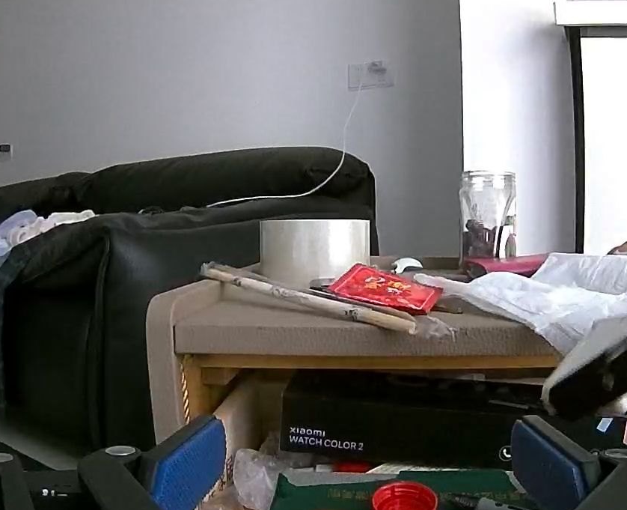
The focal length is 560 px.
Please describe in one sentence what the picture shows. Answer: Two gripper fingers with blue pads face a small table with an open compartment full of boxes and other items, while a roll of tape, a red packet and a glass jar sit on top and a black sofa stands behind.
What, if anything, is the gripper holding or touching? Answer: Nothing; the gripper is open and empty.
How much distance separates the camera from the black watch box near 375,426 in inches? Answer: 11.1 inches
Give me the direct distance from the black watch box near 375,426 to the point at 180,19. [inches] Answer: 87.5 inches
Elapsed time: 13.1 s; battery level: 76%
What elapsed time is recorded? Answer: The recorded elapsed time is 13.1 s.
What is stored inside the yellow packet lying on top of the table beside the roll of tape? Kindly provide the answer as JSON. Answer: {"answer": null, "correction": "The packet beside the roll of tape is red, not yellow, and its contents cannot be seen."}
